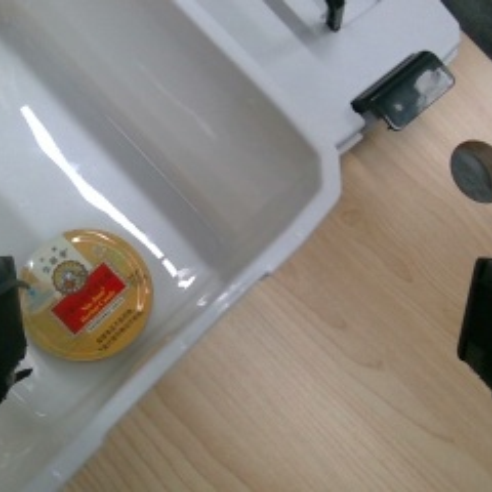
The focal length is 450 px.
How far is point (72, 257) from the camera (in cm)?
23.6
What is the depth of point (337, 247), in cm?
29.1
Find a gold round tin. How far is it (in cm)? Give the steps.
Pixel: (89, 294)
Endpoints: (87, 230), (87, 359)
Size in pixels = 359 - 230 = 129 px
Actual size ≈ 6.7 cm
Depth = focal length · actual size / size in pixels = 450 · 6.7 / 129 = 23.4 cm
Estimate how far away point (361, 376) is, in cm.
27.5
